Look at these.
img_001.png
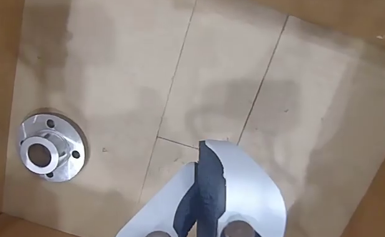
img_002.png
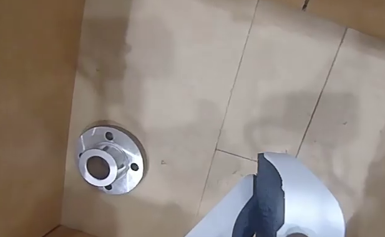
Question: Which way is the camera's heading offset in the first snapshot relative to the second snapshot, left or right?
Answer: right

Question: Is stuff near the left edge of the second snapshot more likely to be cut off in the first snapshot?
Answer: yes

